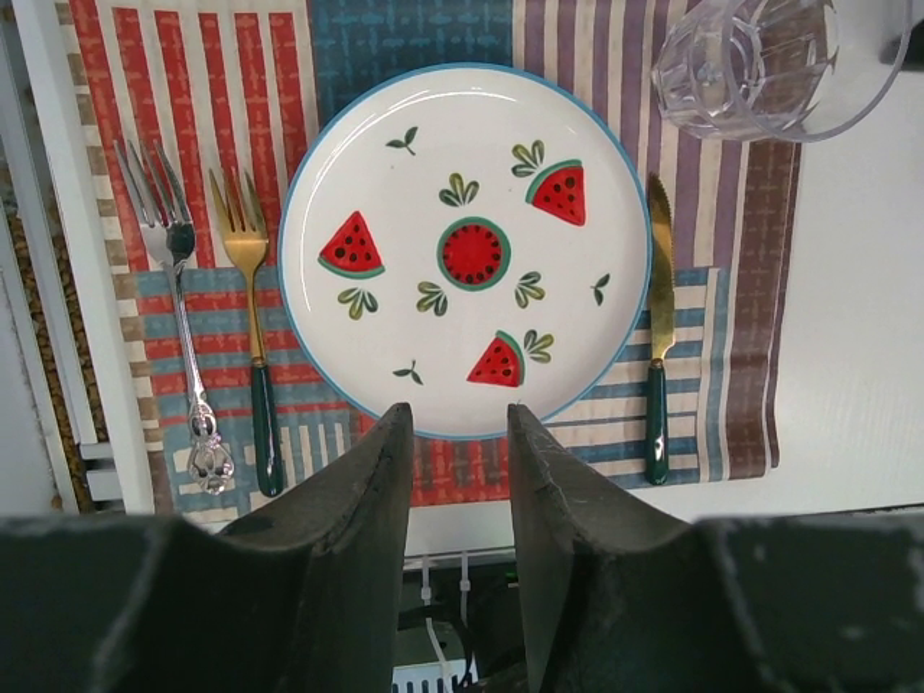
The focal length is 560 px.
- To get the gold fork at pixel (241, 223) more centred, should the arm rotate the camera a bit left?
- Yes.
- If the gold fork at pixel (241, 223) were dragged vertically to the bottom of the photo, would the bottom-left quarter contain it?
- Yes.
